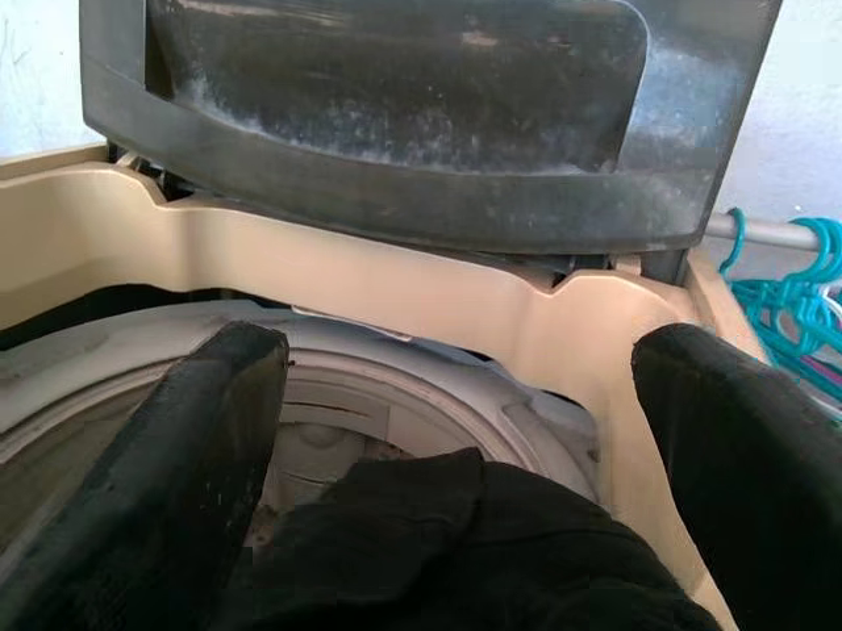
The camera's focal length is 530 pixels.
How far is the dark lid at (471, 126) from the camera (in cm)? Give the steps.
True size: about 41.9 cm
Edge pixels: (92, 126), (737, 126)
Size in pixels = 737 - 92 = 645 px
Distance = focal length * true size / size in pixels = 530 * 41.9 / 645 = 34.4 cm
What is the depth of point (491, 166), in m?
0.322
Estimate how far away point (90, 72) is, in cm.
37.1
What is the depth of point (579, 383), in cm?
34.6
